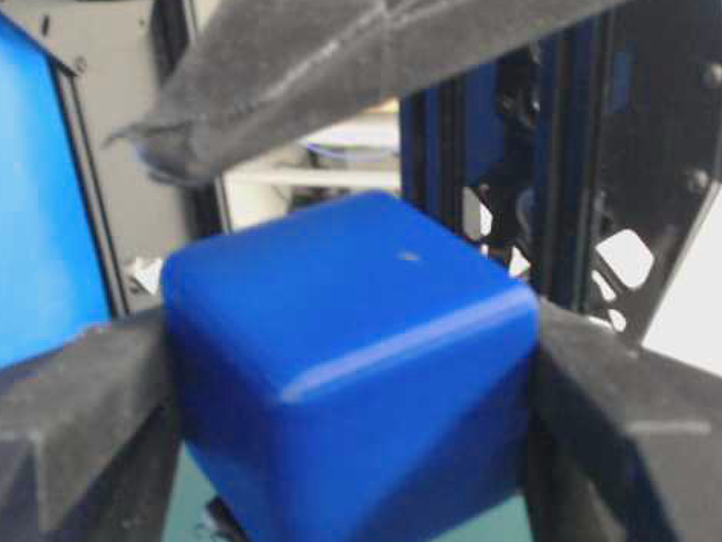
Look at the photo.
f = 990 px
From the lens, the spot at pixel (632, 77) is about 8 inches away.
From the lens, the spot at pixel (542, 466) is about 5 inches away.
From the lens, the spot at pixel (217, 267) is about 5 inches away.
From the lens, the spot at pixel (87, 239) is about 23 inches away.
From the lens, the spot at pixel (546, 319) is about 6 inches away.
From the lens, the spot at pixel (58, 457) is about 4 inches away.
